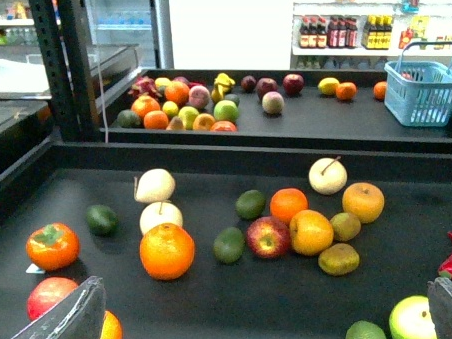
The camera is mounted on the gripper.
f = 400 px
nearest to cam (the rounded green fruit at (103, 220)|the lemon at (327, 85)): the rounded green fruit
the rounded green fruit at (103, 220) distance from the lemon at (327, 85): 1.25 m
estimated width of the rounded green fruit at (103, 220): 0.06 m
